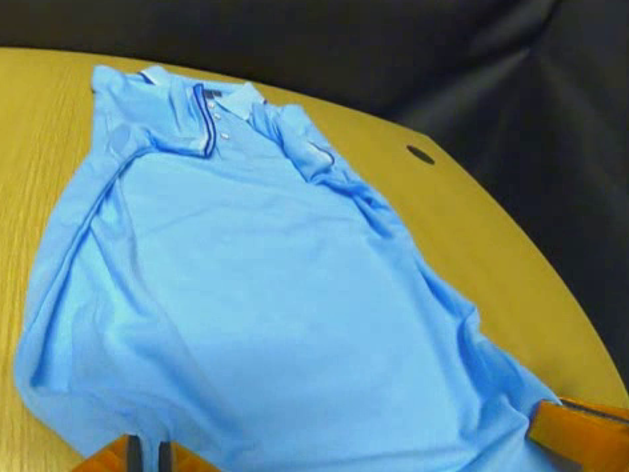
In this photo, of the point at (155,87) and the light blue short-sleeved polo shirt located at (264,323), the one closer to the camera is the light blue short-sleeved polo shirt located at (264,323).
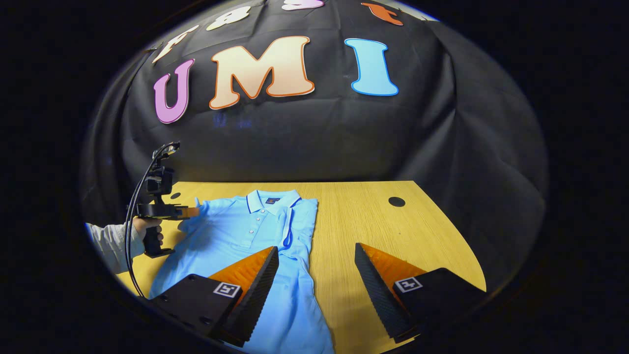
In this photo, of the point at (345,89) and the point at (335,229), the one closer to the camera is the point at (335,229).
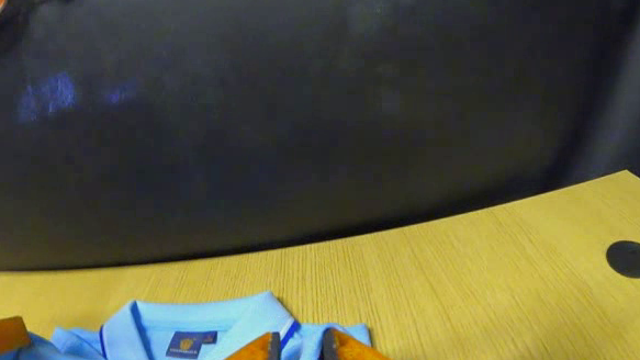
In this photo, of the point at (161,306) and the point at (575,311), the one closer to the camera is the point at (575,311).
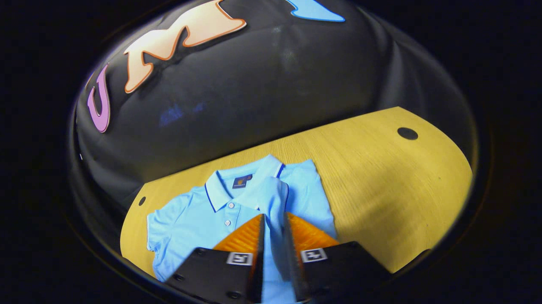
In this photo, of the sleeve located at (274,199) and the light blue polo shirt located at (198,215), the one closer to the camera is the sleeve.
